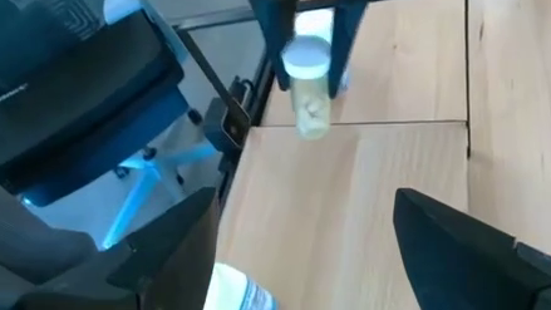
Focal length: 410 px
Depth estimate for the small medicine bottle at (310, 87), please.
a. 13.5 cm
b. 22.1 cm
b.
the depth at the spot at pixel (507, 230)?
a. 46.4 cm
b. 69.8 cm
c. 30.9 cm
c.
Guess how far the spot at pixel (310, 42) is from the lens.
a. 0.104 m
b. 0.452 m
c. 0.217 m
c.
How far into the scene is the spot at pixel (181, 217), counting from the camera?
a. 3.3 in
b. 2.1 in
a.
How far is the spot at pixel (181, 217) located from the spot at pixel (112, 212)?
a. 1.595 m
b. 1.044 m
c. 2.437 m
a.
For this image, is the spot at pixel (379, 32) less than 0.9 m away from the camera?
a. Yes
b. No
a.
